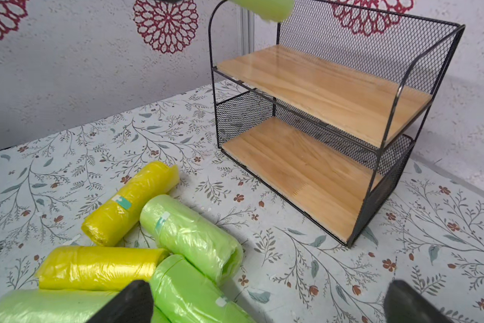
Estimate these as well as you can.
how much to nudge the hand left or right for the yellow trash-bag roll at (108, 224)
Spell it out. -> twenty-one centimetres to the left
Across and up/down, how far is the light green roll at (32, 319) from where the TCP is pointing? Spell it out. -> twenty-three centimetres to the left / sixteen centimetres down
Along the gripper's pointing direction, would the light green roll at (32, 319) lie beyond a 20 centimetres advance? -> no
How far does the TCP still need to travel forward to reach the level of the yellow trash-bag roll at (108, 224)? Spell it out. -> nineteen centimetres
